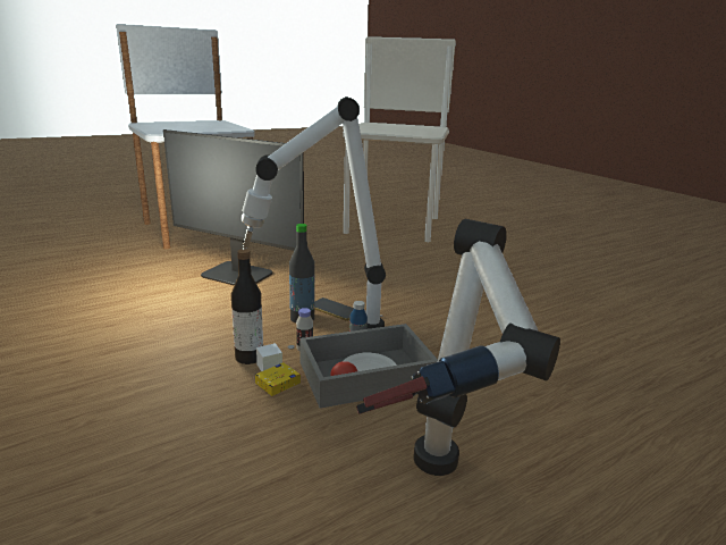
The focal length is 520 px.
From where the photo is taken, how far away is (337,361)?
53.96 inches

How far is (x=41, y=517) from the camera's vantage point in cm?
88.7

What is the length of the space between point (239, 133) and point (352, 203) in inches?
36.10

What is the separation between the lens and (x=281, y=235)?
1745 mm

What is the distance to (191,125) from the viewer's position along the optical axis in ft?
7.325

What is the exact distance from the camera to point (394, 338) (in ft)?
4.661

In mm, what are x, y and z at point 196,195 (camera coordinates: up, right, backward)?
(275, -596, -1849)

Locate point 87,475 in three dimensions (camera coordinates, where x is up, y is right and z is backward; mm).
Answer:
(-384, -522, -978)

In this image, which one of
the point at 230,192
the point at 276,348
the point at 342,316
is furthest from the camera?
the point at 230,192

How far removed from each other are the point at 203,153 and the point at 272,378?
91.0 cm

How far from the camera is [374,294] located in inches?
57.81

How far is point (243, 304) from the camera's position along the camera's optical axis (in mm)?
1284

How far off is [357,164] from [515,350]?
72.7 cm

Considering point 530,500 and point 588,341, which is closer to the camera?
point 530,500

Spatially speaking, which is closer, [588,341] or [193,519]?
[193,519]

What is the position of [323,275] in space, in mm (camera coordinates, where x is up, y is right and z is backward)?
(-11, -146, -1923)

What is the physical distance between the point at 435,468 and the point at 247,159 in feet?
3.784

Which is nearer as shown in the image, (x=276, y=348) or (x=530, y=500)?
(x=530, y=500)

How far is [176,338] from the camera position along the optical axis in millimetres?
1457

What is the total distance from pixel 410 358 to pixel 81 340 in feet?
2.997

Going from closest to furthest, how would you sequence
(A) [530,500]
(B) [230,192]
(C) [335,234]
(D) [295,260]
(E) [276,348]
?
(A) [530,500] < (E) [276,348] < (D) [295,260] < (B) [230,192] < (C) [335,234]

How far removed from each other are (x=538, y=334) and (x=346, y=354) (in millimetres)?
703

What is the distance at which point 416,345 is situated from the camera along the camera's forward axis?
1.345m
